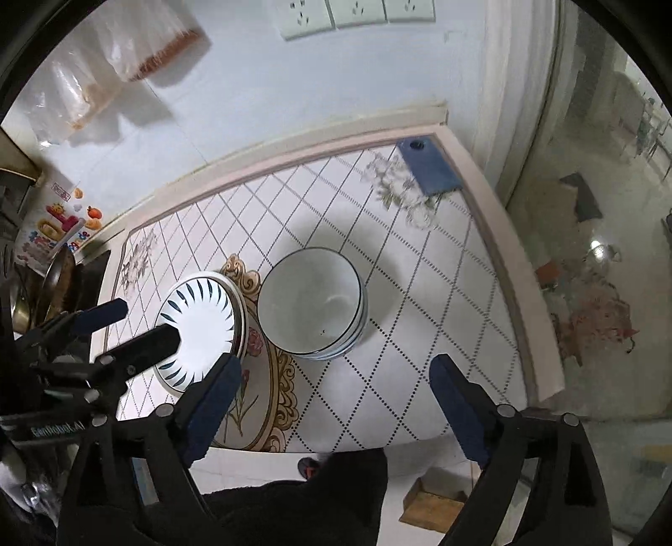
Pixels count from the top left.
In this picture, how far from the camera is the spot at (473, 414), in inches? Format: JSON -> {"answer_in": 2.7}
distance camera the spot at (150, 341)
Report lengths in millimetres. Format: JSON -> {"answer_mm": 100}
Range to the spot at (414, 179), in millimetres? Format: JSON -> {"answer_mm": 431}
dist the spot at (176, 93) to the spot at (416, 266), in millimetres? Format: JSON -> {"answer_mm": 569}
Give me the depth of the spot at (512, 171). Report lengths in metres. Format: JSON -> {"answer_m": 0.419}
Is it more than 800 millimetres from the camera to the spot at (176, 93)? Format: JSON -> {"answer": false}
